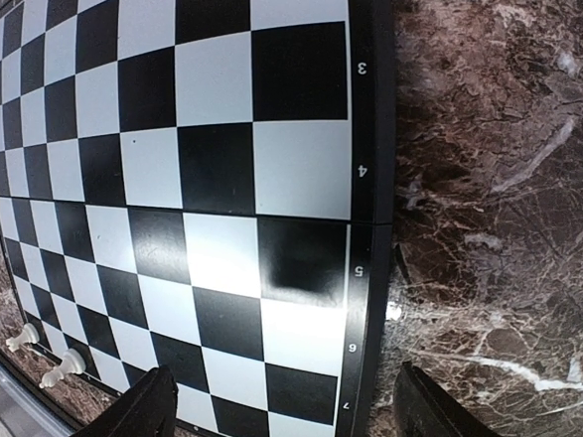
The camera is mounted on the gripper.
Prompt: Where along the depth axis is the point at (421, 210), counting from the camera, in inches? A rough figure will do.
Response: That's 5in.

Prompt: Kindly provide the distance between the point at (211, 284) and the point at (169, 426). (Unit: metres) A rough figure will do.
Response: 0.06m

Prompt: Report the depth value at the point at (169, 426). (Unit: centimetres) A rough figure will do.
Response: It's roughly 9cm from the lens.

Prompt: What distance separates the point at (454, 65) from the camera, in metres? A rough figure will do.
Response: It's about 0.10m away.

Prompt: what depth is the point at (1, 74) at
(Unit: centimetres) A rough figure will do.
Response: Somewhere near 16cm.

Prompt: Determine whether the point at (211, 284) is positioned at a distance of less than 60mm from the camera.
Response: No

